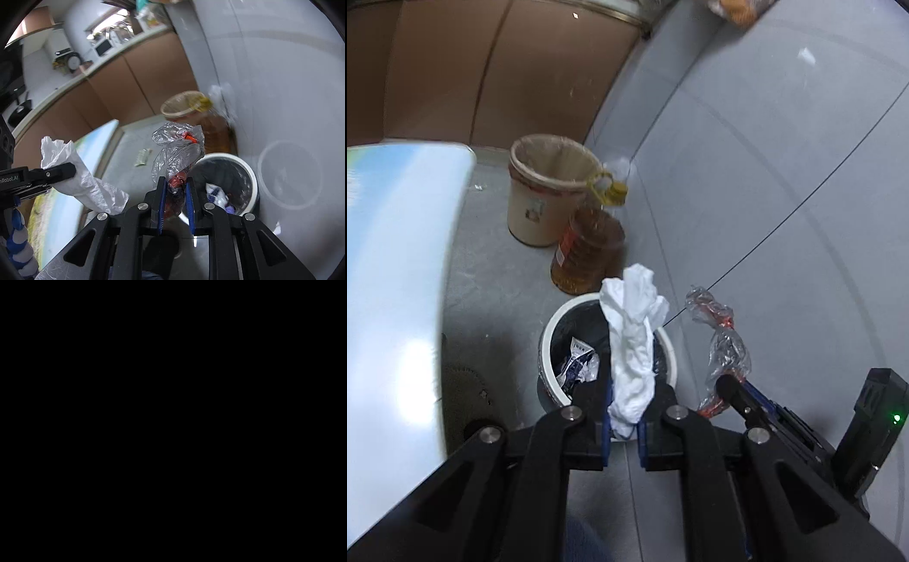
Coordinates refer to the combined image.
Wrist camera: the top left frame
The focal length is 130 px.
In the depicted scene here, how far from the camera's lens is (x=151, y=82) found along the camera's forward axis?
0.983 meters

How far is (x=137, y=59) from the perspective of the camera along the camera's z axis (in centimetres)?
84.0

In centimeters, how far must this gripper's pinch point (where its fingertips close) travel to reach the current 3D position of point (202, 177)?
37.0

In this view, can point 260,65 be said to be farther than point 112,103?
No

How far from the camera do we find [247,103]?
28.9cm

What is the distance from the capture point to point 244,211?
26.8 cm

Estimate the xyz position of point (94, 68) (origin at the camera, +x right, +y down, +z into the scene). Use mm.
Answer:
(-724, -696, 871)

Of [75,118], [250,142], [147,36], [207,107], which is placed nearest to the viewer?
[250,142]

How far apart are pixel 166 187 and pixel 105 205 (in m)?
0.100

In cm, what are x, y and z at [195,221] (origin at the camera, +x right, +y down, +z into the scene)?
(1.2, 4.4, 6.9)

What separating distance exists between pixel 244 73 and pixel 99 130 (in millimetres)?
496

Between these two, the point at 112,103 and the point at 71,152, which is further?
the point at 112,103

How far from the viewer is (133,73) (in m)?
0.922

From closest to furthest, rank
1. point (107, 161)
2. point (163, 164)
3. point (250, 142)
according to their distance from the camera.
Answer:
1. point (163, 164)
2. point (250, 142)
3. point (107, 161)

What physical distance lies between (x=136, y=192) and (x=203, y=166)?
1.718 ft

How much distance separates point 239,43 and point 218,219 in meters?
0.283

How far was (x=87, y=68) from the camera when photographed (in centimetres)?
112.3

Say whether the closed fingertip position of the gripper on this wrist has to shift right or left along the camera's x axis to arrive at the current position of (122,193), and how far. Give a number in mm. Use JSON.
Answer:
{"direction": "left", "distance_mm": 71}

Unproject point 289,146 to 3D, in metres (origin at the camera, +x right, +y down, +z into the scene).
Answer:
(0.145, 0.000, 0.123)

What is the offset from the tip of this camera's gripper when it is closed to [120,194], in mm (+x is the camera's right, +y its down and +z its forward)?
(-74, 27, 27)

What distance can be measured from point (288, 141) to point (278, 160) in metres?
0.055

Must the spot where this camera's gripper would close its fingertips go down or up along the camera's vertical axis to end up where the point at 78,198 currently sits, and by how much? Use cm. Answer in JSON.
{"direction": "down", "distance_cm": 3.3}

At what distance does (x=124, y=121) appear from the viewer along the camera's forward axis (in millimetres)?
1288

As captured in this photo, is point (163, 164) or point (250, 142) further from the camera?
point (250, 142)

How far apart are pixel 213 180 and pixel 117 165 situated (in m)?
0.840

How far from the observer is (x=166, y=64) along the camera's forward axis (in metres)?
0.865

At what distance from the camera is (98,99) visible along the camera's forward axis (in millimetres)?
1089
